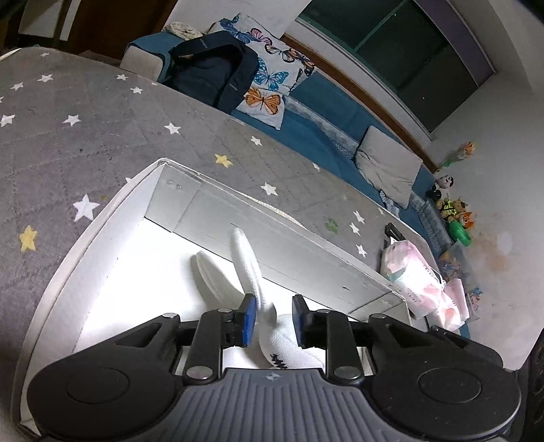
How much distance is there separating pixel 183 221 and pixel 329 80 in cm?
183.3

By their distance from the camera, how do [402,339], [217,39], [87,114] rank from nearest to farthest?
1. [402,339]
2. [87,114]
3. [217,39]

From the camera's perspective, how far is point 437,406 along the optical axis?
4.0cm

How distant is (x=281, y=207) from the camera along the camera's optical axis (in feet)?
1.054

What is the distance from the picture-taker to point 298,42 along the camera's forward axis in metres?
1.483

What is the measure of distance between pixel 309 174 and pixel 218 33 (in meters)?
0.769

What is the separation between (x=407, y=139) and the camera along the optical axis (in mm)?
2053

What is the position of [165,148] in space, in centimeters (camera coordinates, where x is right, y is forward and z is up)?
(-12.4, 25.5, 10.1)

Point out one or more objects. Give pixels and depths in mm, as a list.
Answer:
- dark backpack [211,71]: 861 mm
- box [112,218]: 111 mm

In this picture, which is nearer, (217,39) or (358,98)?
(217,39)

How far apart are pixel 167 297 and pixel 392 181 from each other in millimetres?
1875

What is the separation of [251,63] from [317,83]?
70.8 centimetres

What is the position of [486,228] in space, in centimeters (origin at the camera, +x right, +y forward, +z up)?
(176.9, 154.5, 7.6)

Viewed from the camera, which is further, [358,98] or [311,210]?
[358,98]

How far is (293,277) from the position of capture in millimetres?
225

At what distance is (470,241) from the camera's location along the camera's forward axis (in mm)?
1625

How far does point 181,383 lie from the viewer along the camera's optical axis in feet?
0.183

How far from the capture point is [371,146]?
5.414 ft
